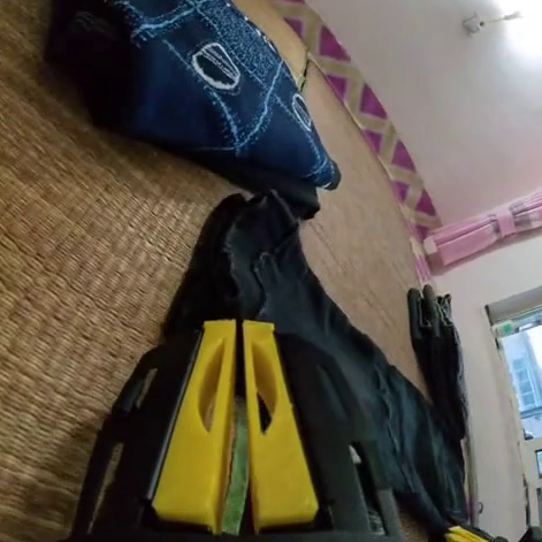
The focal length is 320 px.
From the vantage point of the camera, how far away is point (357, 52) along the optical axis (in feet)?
5.232

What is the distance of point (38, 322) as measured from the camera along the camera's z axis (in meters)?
0.116

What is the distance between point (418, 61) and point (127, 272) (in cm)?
208.2

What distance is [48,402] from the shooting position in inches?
4.12

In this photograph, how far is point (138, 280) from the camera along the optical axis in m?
0.172

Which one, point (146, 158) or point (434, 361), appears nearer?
point (146, 158)

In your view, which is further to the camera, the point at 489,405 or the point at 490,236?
the point at 490,236

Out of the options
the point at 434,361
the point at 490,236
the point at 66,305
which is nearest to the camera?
the point at 66,305

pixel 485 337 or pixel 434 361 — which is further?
pixel 485 337

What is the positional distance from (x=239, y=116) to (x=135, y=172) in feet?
0.291

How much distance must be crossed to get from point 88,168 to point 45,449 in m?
0.152

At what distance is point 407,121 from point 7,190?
7.064 ft

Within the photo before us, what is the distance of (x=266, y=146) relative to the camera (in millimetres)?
277

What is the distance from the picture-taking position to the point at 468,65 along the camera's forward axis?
151.2 centimetres

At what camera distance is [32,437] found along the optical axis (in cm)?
9.3

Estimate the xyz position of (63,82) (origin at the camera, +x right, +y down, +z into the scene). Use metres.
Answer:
(-0.136, -0.134, 0.174)

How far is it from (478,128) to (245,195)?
2136 millimetres

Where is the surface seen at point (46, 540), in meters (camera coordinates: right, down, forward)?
(-0.084, 0.099, 0.075)

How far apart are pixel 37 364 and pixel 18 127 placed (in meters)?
0.131

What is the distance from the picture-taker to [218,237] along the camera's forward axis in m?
0.241

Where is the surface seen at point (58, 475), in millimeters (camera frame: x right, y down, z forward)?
(-84, 78, 93)

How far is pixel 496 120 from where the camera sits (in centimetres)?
167.5

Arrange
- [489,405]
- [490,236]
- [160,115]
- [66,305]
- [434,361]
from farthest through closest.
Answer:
1. [490,236]
2. [489,405]
3. [434,361]
4. [160,115]
5. [66,305]
